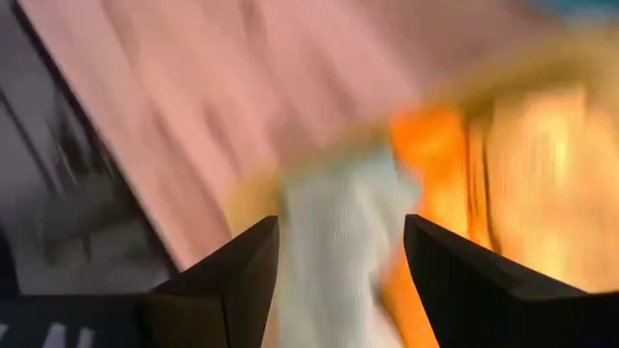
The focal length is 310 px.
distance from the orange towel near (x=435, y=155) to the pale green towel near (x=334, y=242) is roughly eleven centimetres
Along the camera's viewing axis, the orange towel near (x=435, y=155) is twenty-four centimetres out.
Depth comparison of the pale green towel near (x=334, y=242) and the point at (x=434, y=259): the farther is the pale green towel near (x=334, y=242).
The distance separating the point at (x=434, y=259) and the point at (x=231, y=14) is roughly thirty centimetres.
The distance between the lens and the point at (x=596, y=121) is twenty centimetres.
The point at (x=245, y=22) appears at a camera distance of twenty-nine centimetres.
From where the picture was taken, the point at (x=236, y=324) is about six centimetres away.
